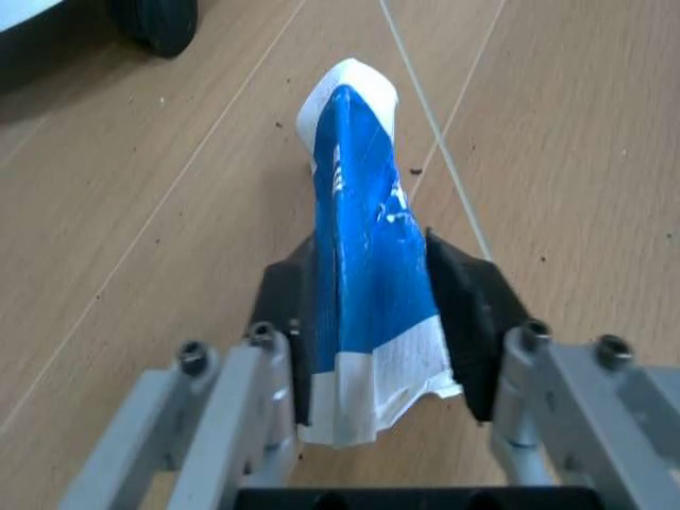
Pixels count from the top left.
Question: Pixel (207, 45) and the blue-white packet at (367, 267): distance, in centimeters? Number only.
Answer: 22.1

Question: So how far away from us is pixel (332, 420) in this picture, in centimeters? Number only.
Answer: 12.7

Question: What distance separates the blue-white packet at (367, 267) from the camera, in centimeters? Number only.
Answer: 13.9

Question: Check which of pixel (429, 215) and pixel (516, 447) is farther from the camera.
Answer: pixel (429, 215)

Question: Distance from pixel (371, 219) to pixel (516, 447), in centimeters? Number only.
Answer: 8.4

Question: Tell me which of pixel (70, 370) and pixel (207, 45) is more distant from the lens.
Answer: pixel (207, 45)

